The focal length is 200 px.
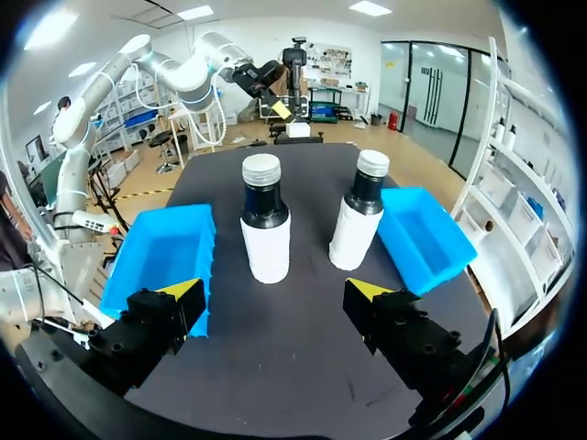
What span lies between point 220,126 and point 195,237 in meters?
3.290

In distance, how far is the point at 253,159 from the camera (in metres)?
0.196

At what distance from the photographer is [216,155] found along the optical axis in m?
0.678

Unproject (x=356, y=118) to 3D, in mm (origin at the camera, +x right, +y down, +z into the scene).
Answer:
(1727, -2272, 3955)

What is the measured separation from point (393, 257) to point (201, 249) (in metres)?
0.342

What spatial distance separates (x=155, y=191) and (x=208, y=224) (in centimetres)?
204.5

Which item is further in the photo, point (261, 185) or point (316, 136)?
point (316, 136)

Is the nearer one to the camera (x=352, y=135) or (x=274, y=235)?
(x=274, y=235)

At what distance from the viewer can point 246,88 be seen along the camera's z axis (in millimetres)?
385

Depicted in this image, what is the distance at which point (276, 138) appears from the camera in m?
2.474

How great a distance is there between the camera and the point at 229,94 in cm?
352.0

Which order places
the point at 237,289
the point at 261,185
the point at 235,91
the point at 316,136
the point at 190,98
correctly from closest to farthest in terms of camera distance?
the point at 261,185 → the point at 237,289 → the point at 190,98 → the point at 316,136 → the point at 235,91

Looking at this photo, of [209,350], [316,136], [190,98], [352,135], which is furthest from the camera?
[352,135]

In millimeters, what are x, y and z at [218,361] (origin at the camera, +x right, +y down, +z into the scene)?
(-89, 204, 201)

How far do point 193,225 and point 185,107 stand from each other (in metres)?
0.404

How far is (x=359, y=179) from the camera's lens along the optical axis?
0.228 meters

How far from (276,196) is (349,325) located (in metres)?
0.216

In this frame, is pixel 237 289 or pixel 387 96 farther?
pixel 387 96

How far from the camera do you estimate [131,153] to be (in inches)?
93.52

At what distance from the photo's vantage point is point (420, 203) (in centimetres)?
40.0

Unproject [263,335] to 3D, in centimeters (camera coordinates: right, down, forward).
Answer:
(-2.8, 17.2, 23.6)

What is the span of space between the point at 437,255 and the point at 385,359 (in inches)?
10.06

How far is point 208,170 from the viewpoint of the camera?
1.931 feet
